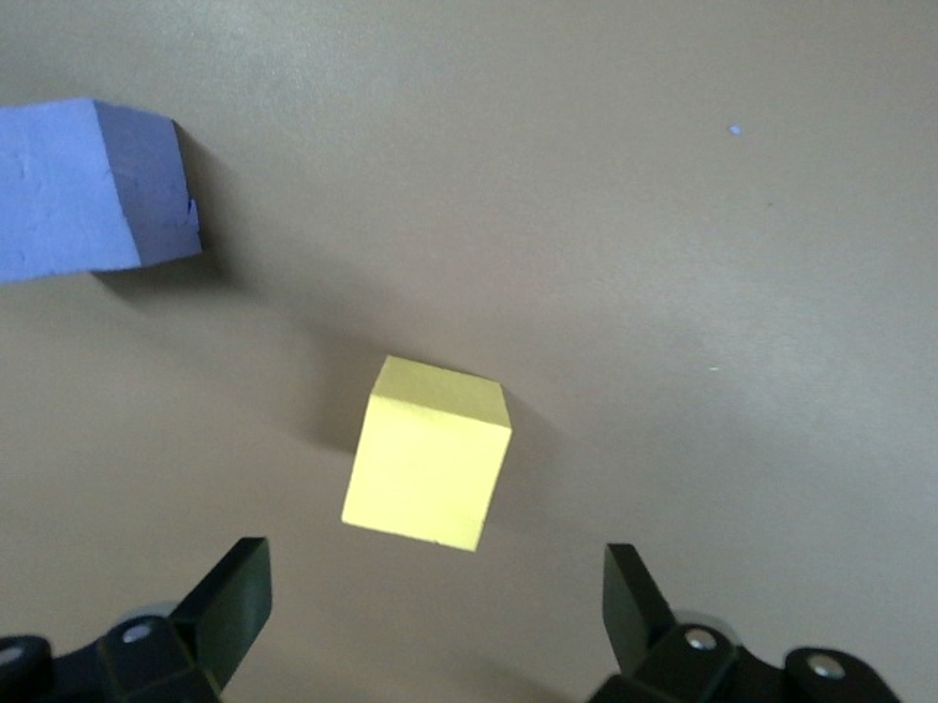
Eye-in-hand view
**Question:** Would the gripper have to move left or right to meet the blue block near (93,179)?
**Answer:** left

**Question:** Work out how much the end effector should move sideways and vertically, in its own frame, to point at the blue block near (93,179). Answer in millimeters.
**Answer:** 133 to the left, 125 up

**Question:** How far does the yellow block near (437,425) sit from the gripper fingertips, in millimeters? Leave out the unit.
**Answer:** 78

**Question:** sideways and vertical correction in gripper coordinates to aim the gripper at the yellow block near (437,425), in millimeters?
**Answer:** 5 to the left, 28 up

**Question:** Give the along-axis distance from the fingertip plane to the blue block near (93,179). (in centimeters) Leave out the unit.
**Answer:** 6

